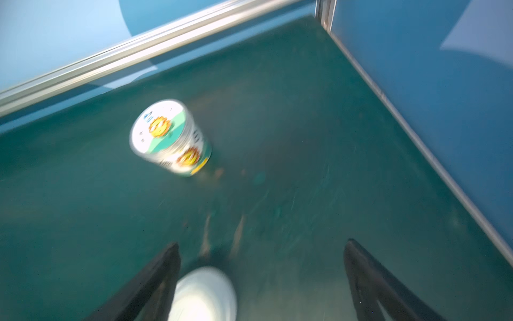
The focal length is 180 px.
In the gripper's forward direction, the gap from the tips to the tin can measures 15 cm.
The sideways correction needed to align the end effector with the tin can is 11 cm left.
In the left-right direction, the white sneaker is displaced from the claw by 6 cm left.
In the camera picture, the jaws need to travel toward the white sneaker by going down.
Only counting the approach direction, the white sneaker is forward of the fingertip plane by 6 cm.
